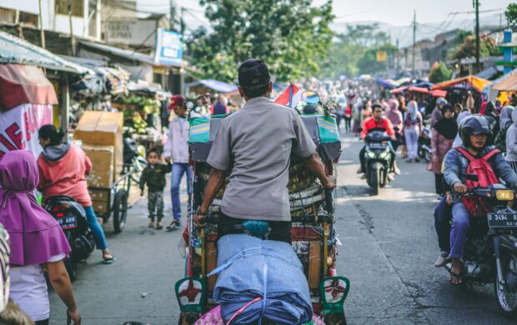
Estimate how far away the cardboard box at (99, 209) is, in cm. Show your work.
Opposite edges: (93, 208), (108, 208)
Real size ≈ 22.1 cm
Size in pixels = 108 − 93 = 15 px
Focal length ≈ 640 px
Distance from the camera = focal length × real size / size in pixels = 640 × 22.1 / 15 = 942.9 cm
